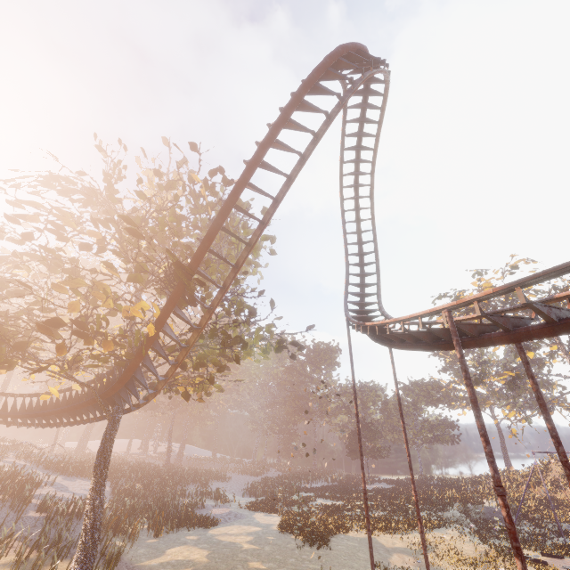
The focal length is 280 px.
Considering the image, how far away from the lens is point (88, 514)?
1128 cm

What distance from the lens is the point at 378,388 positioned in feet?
238

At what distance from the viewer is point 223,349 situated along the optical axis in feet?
46.5

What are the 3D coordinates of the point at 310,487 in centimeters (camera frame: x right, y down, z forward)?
(344, 2746, 3862)

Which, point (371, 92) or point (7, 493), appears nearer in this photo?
point (371, 92)

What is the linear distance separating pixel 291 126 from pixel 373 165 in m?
10.4

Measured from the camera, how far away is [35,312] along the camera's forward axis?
44.3 metres

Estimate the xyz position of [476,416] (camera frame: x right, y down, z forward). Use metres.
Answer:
(4.32, 2.96, 6.42)

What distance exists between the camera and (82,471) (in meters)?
29.7

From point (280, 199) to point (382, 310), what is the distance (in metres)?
10.0

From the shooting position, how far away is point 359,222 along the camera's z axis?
70.5ft

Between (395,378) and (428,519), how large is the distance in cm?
1685

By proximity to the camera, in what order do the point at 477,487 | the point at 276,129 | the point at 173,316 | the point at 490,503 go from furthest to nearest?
the point at 173,316, the point at 477,487, the point at 490,503, the point at 276,129

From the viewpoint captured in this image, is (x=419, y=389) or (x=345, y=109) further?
(x=419, y=389)

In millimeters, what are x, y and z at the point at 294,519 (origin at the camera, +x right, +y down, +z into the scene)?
(730, 18321, 22250)

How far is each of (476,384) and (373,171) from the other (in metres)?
31.4

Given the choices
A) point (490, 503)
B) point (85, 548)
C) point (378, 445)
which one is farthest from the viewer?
point (378, 445)

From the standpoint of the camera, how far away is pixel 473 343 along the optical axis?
7.96 metres

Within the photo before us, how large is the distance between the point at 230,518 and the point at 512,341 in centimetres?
2635

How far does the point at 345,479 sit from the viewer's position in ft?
156

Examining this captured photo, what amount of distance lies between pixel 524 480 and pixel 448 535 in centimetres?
2729

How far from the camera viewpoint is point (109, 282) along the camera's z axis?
160 ft

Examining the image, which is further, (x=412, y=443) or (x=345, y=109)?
(x=412, y=443)
